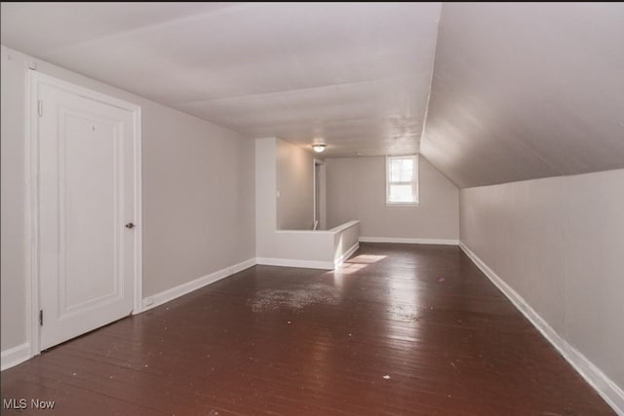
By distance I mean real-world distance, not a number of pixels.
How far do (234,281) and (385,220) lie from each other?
4635mm

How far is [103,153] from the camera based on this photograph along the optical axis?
2.74m

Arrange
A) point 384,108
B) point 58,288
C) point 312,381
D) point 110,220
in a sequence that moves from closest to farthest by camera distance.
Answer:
point 312,381, point 58,288, point 110,220, point 384,108

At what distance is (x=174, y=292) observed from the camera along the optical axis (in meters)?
3.61

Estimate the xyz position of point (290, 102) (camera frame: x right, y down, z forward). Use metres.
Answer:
(-0.23, -1.11, 3.25)

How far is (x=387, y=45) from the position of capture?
2.02m

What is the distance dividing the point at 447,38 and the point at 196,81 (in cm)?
198

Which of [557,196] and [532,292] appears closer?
[557,196]

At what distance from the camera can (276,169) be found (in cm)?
532

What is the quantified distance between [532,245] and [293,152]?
167 inches

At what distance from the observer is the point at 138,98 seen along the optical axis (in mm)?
3111

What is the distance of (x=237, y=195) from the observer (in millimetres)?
4848

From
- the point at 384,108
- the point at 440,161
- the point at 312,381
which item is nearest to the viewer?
the point at 312,381

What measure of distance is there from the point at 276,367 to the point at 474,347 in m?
1.53

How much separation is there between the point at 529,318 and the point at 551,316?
1.38ft

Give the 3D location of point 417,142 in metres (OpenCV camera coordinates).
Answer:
(1.99, -1.23, 5.80)

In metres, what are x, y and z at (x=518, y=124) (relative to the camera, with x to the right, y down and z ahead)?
(1.47, -0.60, 2.20)

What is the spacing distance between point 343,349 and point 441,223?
5.88 metres

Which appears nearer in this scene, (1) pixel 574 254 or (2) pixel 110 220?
(1) pixel 574 254

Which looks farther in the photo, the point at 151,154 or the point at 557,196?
the point at 151,154

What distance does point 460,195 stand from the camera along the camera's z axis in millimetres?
7145

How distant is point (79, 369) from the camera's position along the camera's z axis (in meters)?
2.12

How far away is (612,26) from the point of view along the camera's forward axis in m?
1.08
